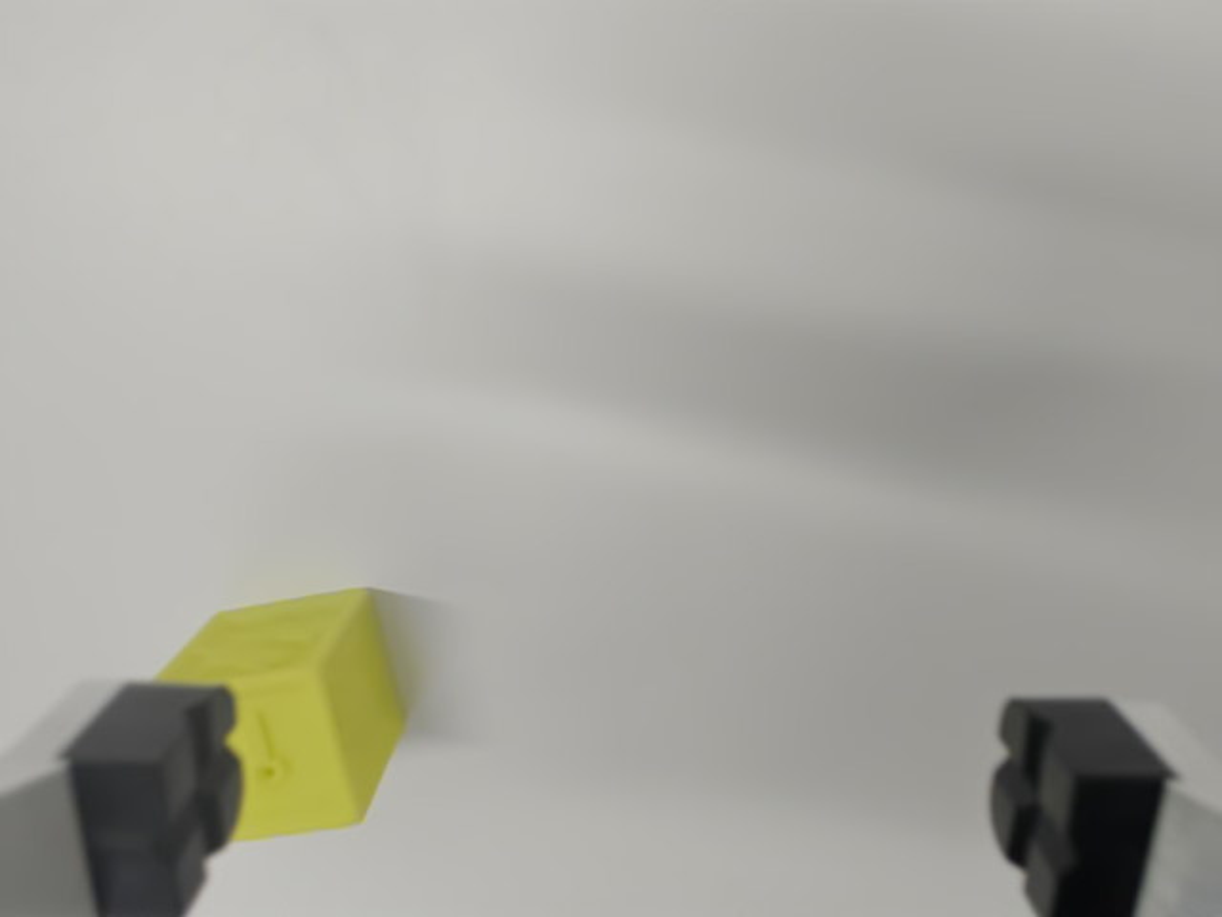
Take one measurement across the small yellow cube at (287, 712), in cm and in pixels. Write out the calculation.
Physical size ≈ 7.5 cm
Edges: (258, 606), (319, 827)
Size in pixels = √((319 - 258)² + (827 - 606)²) = 229 px
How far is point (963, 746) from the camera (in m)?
0.35
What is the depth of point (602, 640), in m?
0.34
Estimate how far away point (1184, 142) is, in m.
0.29
